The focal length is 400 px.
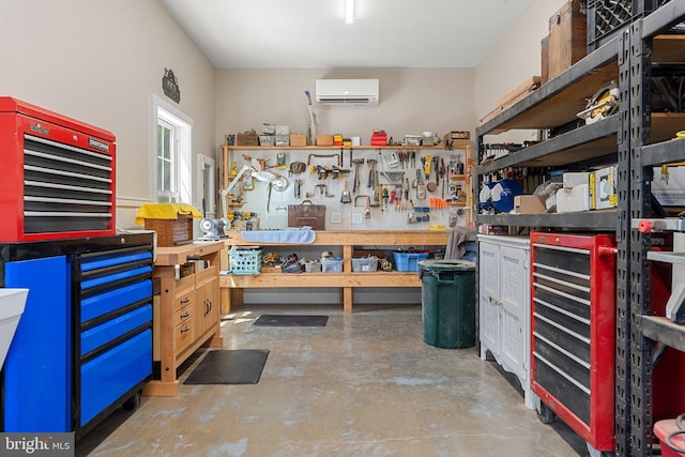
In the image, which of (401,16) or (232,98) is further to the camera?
(232,98)

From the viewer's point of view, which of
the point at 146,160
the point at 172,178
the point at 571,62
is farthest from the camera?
the point at 172,178

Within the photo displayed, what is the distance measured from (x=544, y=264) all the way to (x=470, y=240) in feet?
7.62

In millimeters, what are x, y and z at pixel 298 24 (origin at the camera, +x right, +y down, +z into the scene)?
(-468, -2154, 4262)

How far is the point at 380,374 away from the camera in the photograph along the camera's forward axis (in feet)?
9.67

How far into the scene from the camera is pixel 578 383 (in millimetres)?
1845

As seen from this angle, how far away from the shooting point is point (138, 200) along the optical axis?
333 cm

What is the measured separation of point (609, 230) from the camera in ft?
7.22

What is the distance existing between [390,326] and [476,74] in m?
3.62

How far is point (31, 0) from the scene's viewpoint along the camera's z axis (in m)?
2.24

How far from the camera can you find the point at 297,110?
5.55 m

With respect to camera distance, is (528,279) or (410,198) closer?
(528,279)

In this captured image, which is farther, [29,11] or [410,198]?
[410,198]

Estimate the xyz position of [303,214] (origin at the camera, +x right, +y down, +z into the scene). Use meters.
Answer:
(-0.52, -0.19, 5.38)

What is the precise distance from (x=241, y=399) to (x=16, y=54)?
2302 millimetres

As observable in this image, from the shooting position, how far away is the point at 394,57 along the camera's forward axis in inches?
204

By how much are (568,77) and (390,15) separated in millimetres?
2629

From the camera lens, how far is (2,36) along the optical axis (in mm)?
2049

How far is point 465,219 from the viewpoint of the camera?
5.42 meters

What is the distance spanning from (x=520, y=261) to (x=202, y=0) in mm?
3609

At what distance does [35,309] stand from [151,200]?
2.11 meters

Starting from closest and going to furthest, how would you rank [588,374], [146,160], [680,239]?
[680,239] < [588,374] < [146,160]

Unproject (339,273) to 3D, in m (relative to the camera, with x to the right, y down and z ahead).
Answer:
(-0.03, 0.54, 4.86)
